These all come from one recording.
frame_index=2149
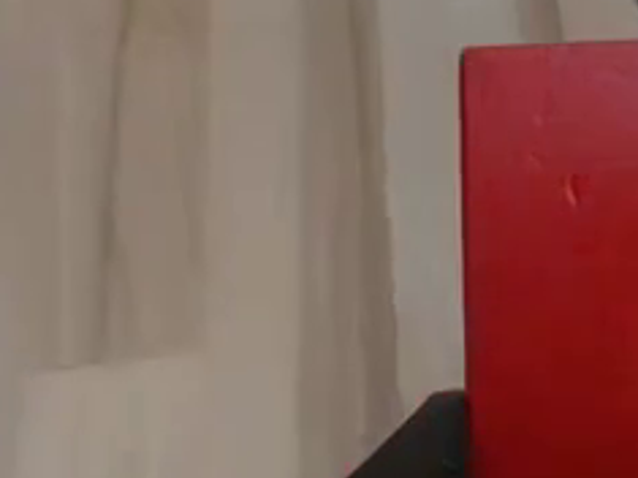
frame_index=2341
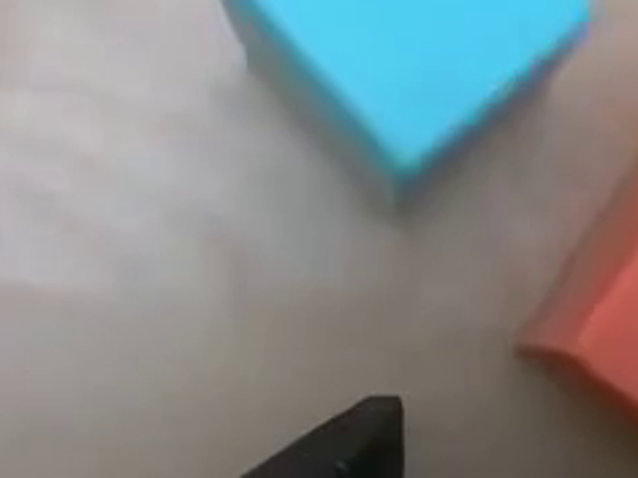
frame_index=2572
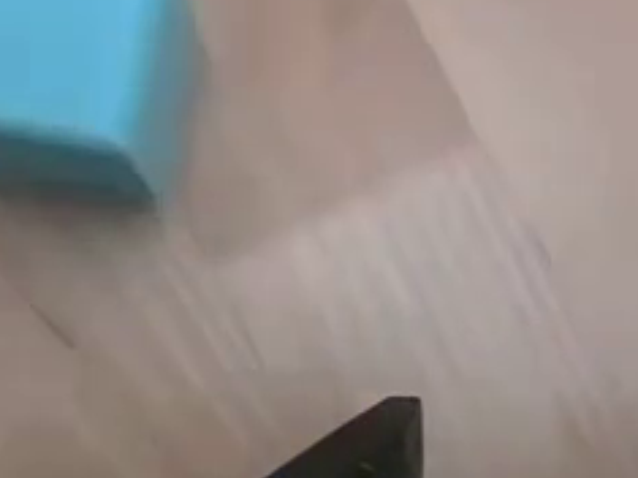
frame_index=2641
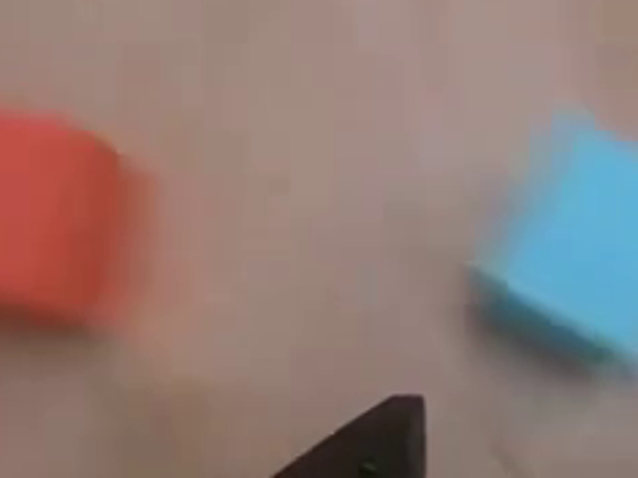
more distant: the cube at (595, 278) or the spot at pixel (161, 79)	the spot at pixel (161, 79)
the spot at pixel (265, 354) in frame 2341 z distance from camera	120 mm
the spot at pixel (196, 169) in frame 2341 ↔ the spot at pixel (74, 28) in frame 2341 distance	24 mm
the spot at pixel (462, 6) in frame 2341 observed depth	91 mm
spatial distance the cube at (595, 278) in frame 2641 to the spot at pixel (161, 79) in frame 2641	91 mm
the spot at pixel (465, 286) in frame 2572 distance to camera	141 mm
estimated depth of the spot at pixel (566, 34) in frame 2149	219 mm
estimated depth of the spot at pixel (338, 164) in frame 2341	121 mm
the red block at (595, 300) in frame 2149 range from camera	93 mm
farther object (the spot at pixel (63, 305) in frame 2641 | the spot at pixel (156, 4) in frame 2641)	the spot at pixel (156, 4) in frame 2641
